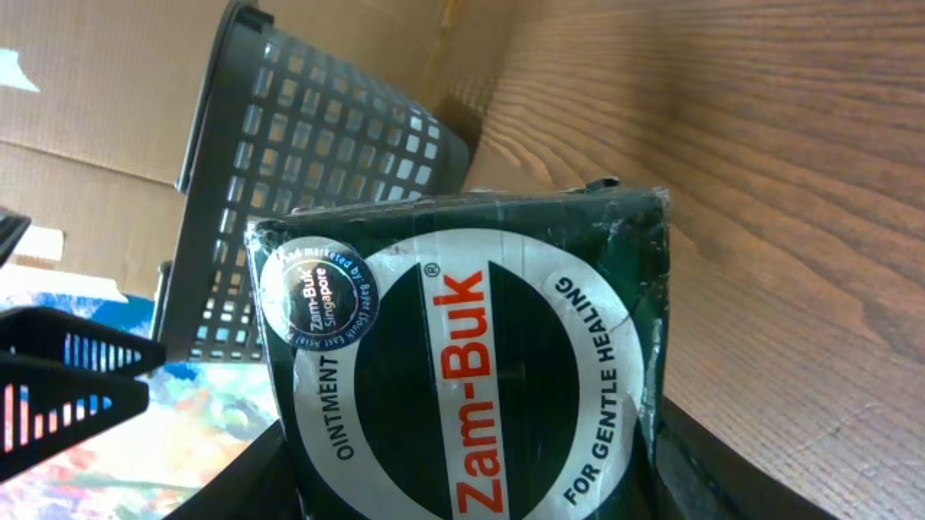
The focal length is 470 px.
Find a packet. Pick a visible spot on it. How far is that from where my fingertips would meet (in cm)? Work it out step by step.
Where the fingertips would meet: pixel (457, 430), depth ~ 9.5 cm
Packet: pixel (464, 312), depth ~ 7.0 cm
Forward = object depth - fingertip depth = 7.0 - 9.5 = -2.5 cm
Right of the fingertips ~ 0.1 cm
Down from the fingertips ~ -2.7 cm
Distance = sqrt(forward**2 + right**2 + down**2) = sqrt((-2.5)**2 + 0.1**2 + (-2.7)**2) = 3.7 cm
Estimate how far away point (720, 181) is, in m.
0.243
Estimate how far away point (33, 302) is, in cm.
78.1
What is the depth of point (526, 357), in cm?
7.2
